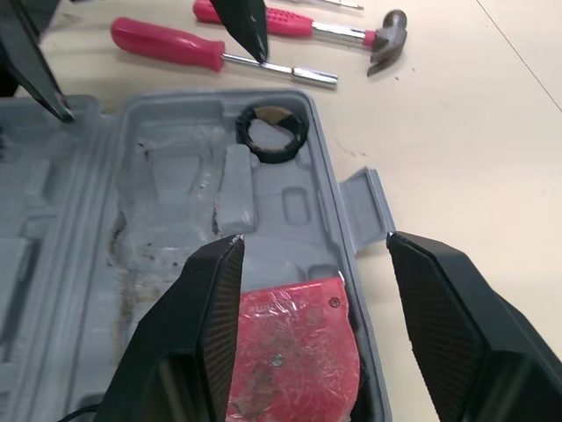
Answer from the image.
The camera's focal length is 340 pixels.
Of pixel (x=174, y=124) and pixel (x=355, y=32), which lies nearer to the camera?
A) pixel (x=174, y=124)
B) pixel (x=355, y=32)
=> A) pixel (x=174, y=124)
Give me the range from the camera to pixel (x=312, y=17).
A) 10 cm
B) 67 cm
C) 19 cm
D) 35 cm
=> D) 35 cm
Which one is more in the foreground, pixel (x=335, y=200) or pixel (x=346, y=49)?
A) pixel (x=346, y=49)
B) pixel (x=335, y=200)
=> B) pixel (x=335, y=200)
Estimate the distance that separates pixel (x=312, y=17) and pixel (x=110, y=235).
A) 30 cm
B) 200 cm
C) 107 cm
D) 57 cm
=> A) 30 cm
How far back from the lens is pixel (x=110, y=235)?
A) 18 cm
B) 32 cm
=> A) 18 cm
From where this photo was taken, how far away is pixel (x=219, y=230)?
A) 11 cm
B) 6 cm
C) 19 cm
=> C) 19 cm
